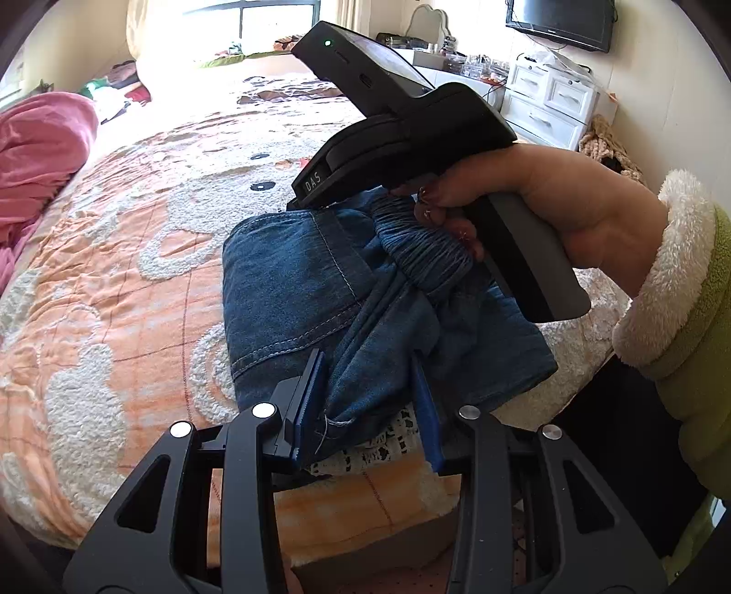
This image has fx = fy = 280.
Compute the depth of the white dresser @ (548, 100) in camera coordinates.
About 0.926 m
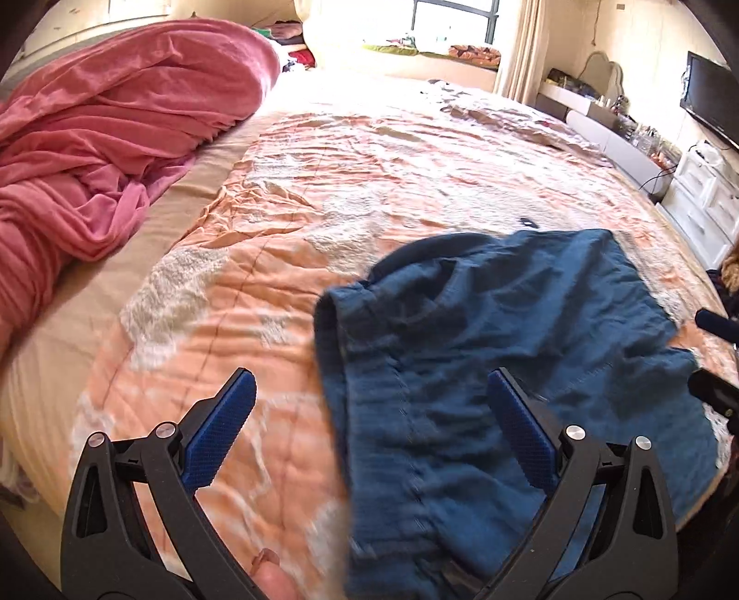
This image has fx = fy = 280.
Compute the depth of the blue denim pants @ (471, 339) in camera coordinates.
About 0.190 m
